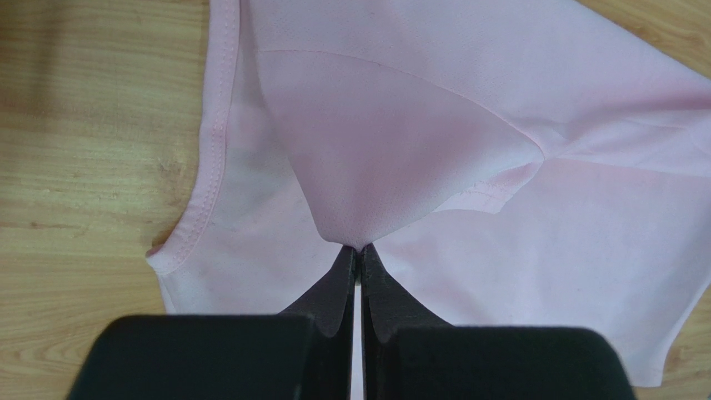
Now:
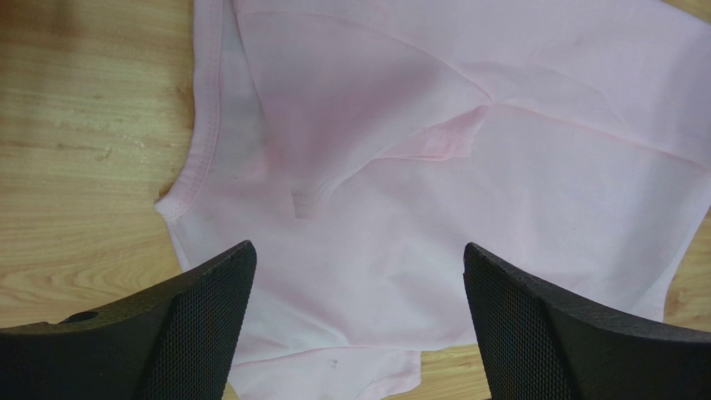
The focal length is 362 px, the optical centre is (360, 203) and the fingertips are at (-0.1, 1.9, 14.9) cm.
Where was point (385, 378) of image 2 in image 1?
out of view
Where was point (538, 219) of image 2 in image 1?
[543, 279]
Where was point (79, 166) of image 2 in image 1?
[53, 244]
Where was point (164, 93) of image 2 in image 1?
[146, 170]
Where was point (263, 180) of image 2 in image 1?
[262, 234]
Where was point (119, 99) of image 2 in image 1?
[98, 178]
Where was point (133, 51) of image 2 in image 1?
[114, 131]
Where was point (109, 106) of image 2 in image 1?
[87, 185]
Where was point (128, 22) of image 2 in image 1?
[110, 102]
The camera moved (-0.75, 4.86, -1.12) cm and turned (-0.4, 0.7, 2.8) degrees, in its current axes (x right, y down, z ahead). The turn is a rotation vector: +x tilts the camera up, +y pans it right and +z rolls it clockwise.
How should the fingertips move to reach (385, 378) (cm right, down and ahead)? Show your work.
In image 1: out of view, so can't triangulate
Depth by eye ≈ 34.2 cm
Right of the camera = (x - centre x) * depth / focal length = (385 - 360) * 34.2 / 362 = 2.4 cm
Down from the camera = (y - centre y) * depth / focal length = (378 - 203) * 34.2 / 362 = 16.5 cm
Offset = (right, down, depth) - fingertips = (2.4, 16.5, 34.2) - (-0.1, 1.9, 14.9) = (2.5, 14.6, 19.3) cm
Would the fingertips close on that exact spot? no
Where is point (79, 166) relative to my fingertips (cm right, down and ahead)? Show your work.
In image 1: (53, 244)
Lens distortion: small
Corrected for the turn = (53, 244) rotated by (0.4, -0.7, -2.8) degrees = (48, 257)
Parallax in y = 257 - 166 = 91 px
Pixels from centre = 257 - 203 = 54 px
Depth = (focal length * move down - pixels from centre * move ahead) / parallax = (362 * 4.86 - 54 * (-1.12)) / 91 = (1759.32 - (-60.48)) / 91 = 1819.8 / 91 = 20.0 cm
Right of the camera ≈ -15.7 cm
Down from the camera ≈ -2.1 cm
Offset = (right, down, depth) - fingertips = (-15.7, -2.1, 20.0) - (-0.1, 1.9, 14.9) = (-15.6, -4.0, 5.1) cm
Would the fingertips close on that exact spot? no
